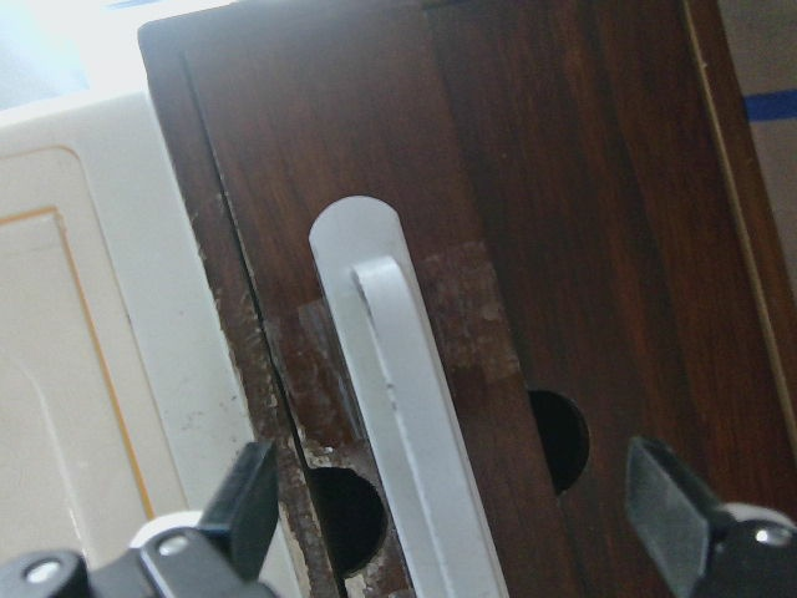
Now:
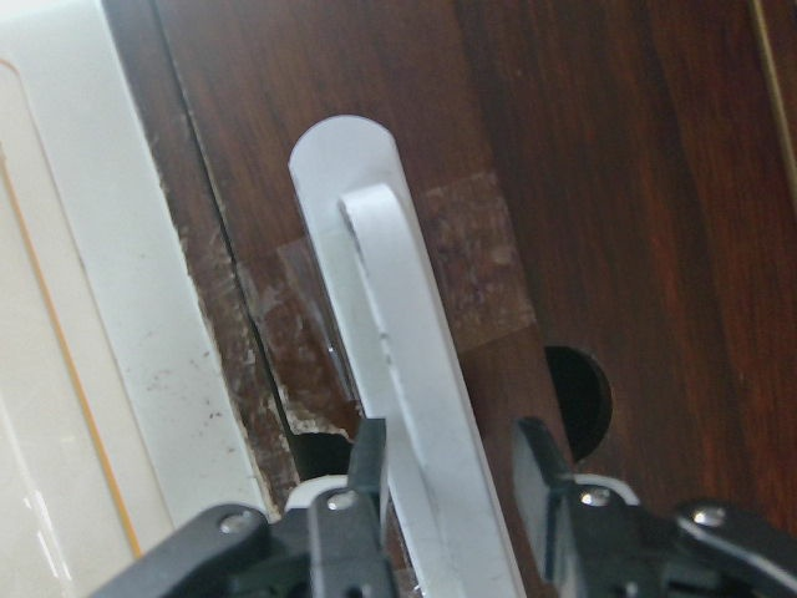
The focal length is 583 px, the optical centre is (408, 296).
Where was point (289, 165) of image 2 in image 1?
[309, 237]
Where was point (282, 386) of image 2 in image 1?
[300, 427]
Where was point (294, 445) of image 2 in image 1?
[310, 478]
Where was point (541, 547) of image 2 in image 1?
on the gripper
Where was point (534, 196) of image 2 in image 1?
[519, 260]
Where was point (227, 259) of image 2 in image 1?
[254, 316]
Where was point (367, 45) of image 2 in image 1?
[376, 136]
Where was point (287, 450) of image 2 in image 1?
[303, 483]
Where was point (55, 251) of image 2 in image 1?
[106, 309]
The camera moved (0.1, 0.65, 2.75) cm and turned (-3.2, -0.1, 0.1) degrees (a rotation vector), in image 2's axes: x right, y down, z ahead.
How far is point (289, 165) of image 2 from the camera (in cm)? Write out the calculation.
Match in image 1: (309, 237)
Lens distortion: small
Corrected for the turn = (309, 237) rotated by (3.2, 0.1, -0.1) degrees = (309, 204)
Disparity in y = 204 − 165 = 39 px
Pixels from centre = 204 − 296 = -92 px
Depth = (focal length × move down − pixels from centre × move ahead) / disparity = (583 × 0.65 − (-92) × 2.75) / 39 = (378.95 − (-253)) / 39 = 631.95 / 39 = 16.2 cm
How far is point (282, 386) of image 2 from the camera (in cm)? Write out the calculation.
Match in image 1: (300, 427)
Lens distortion: small
Corrected for the turn = (300, 427) rotated by (3.2, 0.1, -0.1) degrees = (302, 393)
Disparity in x = 302 − 282 = 20 px
Pixels from centre = 302 − 408 = -106 px
Depth = (focal length × move right − pixels from centre × move ahead) / disparity = (583 × 0.1 − (-106) × 2.75) / 20 = (58.3 − (-291.5)) / 20 = 349.8 / 20 = 17.5 cm
